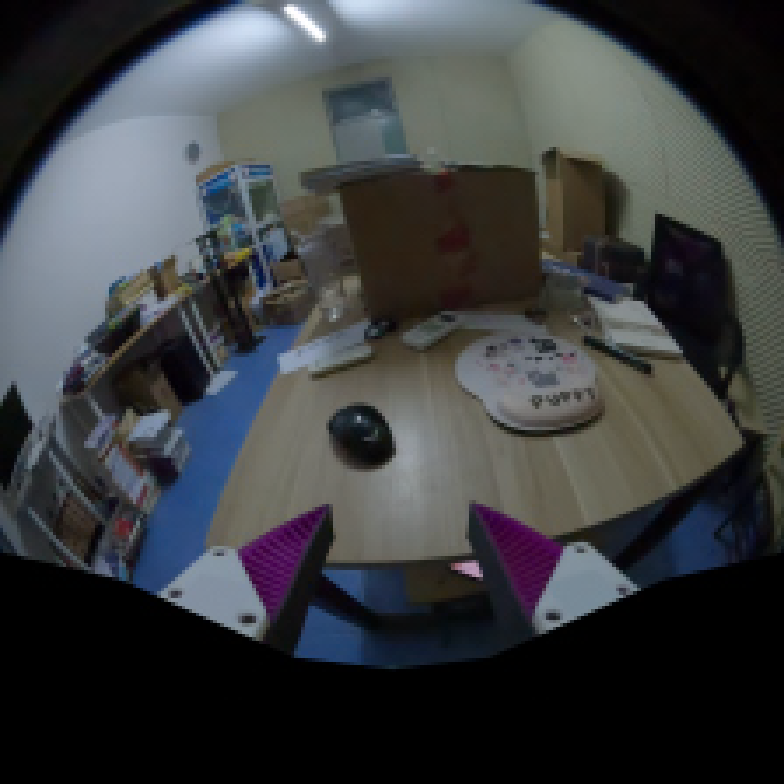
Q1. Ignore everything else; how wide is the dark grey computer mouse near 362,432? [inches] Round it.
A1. 2 inches

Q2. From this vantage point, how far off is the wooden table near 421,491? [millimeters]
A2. 310 millimeters

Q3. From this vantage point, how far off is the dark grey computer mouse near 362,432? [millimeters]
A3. 356 millimeters

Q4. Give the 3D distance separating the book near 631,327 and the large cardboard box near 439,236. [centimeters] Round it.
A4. 43 centimeters

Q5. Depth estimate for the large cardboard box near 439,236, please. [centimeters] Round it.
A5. 55 centimeters

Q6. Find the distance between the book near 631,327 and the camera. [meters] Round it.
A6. 0.46 meters

